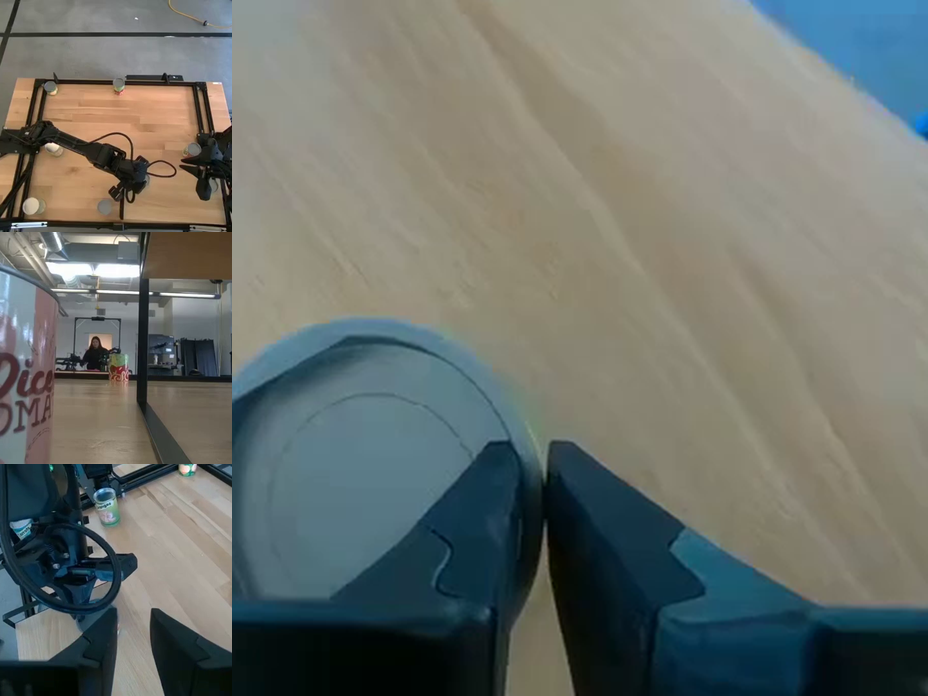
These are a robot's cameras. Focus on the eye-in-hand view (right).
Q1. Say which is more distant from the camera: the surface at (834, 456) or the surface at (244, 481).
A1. surface at (834, 456)

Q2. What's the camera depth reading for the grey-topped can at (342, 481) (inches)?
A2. 4.3

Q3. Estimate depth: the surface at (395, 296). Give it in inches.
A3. 6.0

